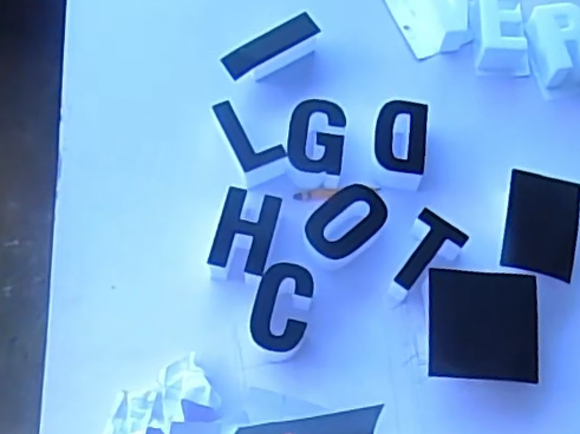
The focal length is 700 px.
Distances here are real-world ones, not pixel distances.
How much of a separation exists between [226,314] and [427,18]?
1.356 ft

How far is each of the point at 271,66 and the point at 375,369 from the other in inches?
13.74

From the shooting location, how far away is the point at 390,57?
31.28 inches

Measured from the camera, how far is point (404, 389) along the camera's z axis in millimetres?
649

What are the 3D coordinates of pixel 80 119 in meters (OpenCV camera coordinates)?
(-0.221, -0.103, 0.746)

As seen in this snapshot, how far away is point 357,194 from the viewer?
2.241ft

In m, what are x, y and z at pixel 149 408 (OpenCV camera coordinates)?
(-0.125, 0.170, 0.623)

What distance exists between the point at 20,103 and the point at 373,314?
114.5 cm

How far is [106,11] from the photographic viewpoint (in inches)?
31.96

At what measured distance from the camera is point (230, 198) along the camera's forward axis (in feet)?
2.220

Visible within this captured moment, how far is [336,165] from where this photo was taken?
0.696 metres

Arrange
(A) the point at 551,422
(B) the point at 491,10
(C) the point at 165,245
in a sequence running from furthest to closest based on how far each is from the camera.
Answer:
1. (B) the point at 491,10
2. (C) the point at 165,245
3. (A) the point at 551,422

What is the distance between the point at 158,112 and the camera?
0.764m

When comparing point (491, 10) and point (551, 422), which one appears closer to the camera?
point (551, 422)

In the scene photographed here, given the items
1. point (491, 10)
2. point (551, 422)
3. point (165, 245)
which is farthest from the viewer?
point (491, 10)

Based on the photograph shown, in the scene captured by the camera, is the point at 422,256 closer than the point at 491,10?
Yes

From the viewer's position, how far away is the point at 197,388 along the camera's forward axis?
61.3cm

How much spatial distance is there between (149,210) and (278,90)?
192mm

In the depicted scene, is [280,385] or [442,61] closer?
[280,385]

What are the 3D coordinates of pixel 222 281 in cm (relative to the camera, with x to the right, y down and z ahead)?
(-6.6, 6.3, 68.8)

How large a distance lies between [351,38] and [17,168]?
2.977 feet

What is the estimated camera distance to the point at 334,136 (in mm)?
708

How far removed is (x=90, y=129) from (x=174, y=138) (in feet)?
0.286
